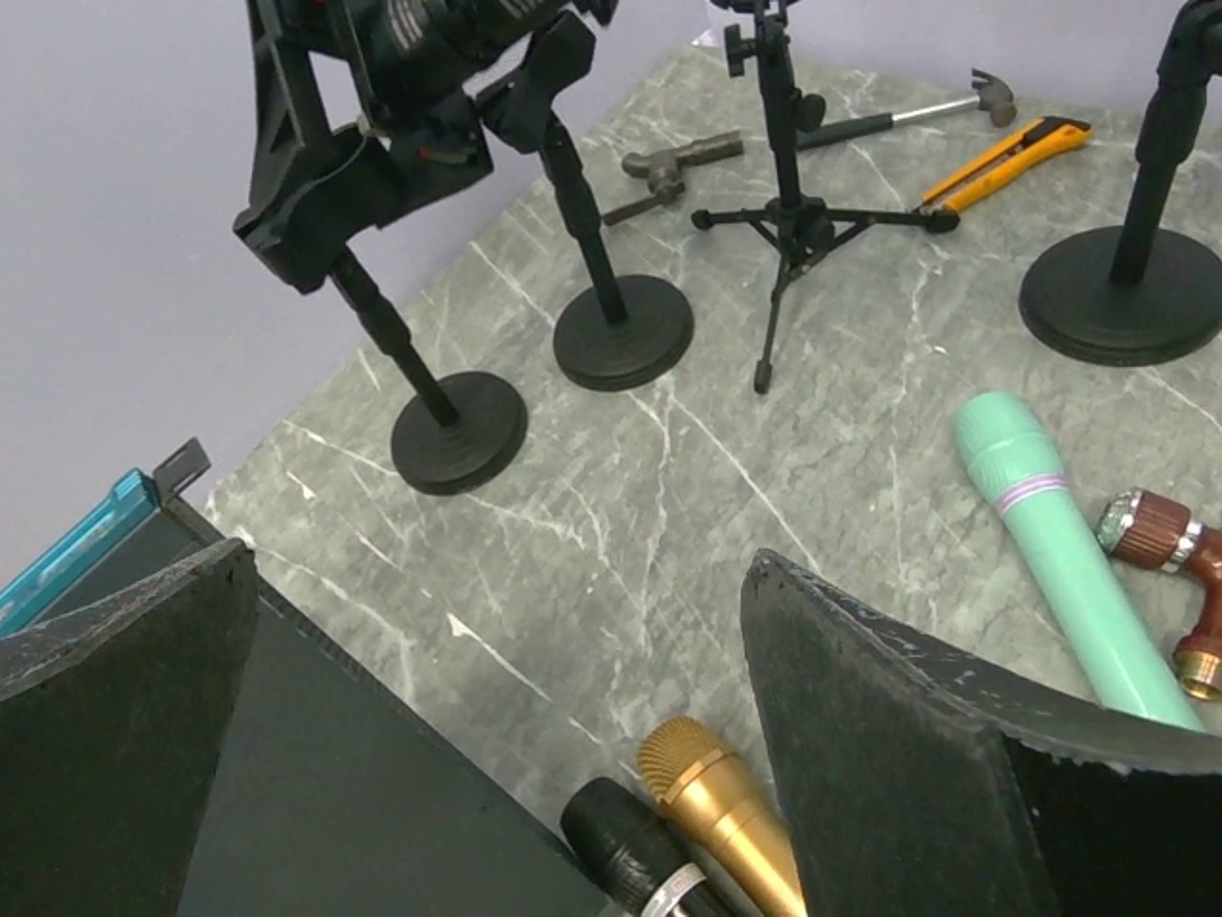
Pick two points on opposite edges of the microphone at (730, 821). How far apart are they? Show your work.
Real size ≈ 3.5 cm
Edges: (706, 847), (758, 794)
Size in pixels = √((758 - 706)² + (847 - 794)²) = 74 px
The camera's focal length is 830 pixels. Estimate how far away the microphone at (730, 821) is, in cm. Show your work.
Distance = focal length · real size / size in pixels = 830 · 3.5 / 74 = 39.3 cm
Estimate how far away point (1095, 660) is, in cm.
38.5
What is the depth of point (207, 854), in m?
0.287
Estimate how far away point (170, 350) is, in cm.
63.6
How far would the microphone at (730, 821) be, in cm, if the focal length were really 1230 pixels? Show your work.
Distance = focal length · real size / size in pixels = 1230 · 3.5 / 74 = 58.2 cm
